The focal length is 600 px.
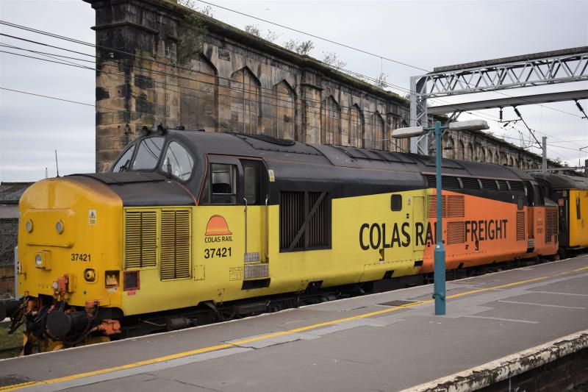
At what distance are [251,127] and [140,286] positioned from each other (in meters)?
15.0

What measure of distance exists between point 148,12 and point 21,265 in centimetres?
1094

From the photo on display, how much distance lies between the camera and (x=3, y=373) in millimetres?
6902

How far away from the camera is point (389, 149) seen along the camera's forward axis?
1396 inches

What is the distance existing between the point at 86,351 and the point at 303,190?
17.3ft

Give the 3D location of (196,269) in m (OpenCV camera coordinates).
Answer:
(-1.59, 1.20, 9.70)

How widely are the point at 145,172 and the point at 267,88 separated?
47.2 feet

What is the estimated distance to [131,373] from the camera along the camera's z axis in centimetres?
685

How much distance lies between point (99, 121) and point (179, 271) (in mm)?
9889

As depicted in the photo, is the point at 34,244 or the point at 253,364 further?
the point at 34,244

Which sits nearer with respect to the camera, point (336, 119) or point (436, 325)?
point (436, 325)

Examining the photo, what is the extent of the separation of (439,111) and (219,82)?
1743cm

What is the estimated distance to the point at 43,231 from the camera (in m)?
9.61

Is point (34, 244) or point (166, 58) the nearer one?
point (34, 244)

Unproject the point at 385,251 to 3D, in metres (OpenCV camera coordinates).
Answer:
(2.15, 1.31, 14.01)

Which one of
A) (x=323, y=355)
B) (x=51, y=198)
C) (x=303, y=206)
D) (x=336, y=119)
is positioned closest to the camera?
(x=323, y=355)

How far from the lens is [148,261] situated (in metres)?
9.12

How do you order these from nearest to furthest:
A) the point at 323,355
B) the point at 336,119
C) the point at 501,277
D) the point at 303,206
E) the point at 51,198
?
the point at 323,355
the point at 51,198
the point at 303,206
the point at 501,277
the point at 336,119

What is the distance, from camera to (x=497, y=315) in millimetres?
10492

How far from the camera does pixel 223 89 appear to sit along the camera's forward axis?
858 inches

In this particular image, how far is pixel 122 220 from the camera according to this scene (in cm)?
884

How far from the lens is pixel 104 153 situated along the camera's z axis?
17906 mm

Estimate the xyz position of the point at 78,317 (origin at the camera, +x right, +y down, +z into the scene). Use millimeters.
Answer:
(-3122, 1755, 8617)
